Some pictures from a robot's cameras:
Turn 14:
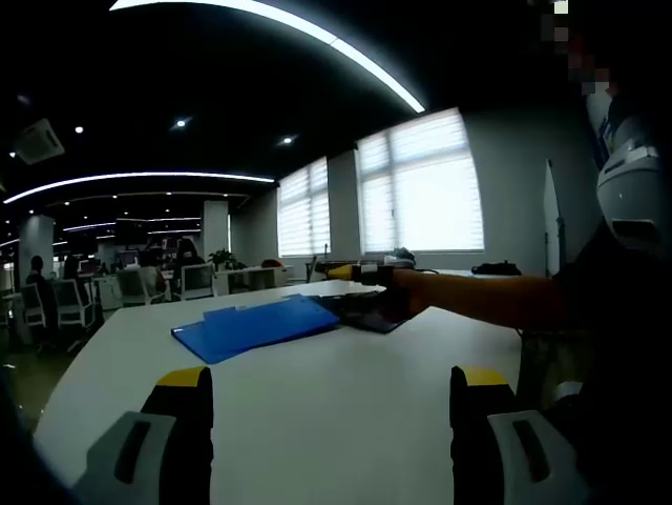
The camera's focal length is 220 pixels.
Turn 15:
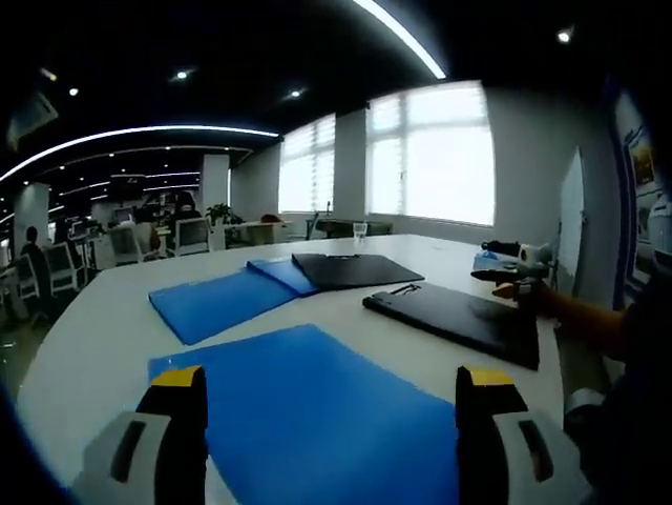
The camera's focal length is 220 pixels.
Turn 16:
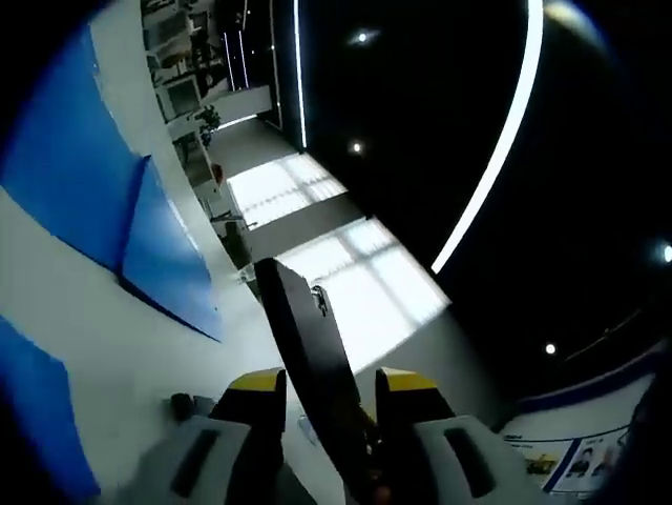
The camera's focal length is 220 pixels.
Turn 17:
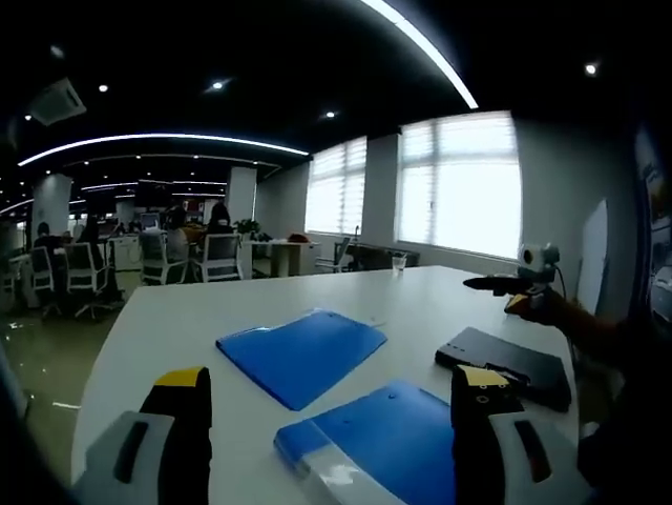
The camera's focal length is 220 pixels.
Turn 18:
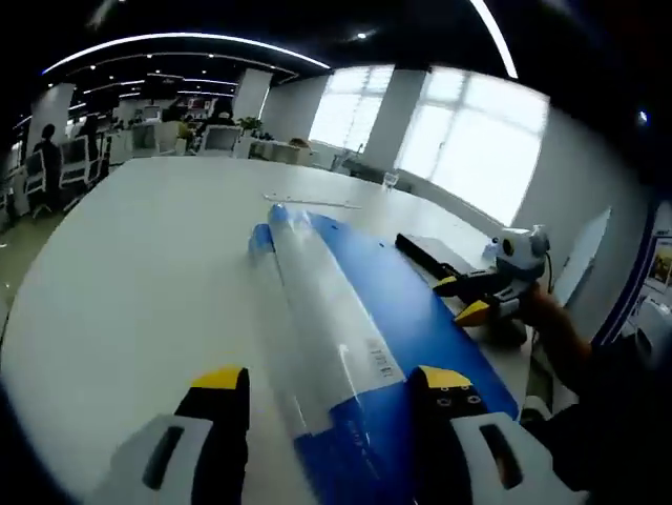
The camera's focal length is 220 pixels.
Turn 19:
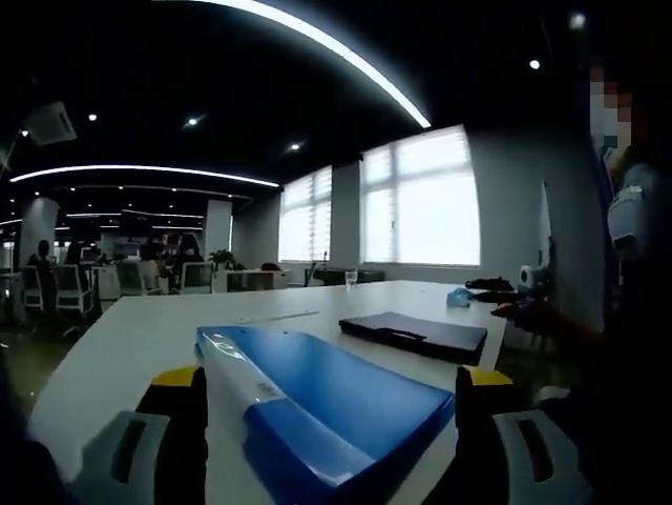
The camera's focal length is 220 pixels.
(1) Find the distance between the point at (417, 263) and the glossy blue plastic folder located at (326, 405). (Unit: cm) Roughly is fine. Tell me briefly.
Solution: Around 273 centimeters, point to point.
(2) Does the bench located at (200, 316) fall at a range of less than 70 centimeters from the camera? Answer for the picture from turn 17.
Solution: yep
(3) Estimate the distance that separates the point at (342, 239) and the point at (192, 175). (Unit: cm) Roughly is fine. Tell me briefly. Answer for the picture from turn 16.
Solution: ~260 centimeters
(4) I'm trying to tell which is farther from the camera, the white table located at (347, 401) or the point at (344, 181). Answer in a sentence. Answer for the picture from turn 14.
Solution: That's the point at (344, 181).
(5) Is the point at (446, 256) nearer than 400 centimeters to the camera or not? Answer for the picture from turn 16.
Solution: yep
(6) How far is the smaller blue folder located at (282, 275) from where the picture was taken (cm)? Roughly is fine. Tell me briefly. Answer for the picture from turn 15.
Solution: Looks like 53 centimeters.
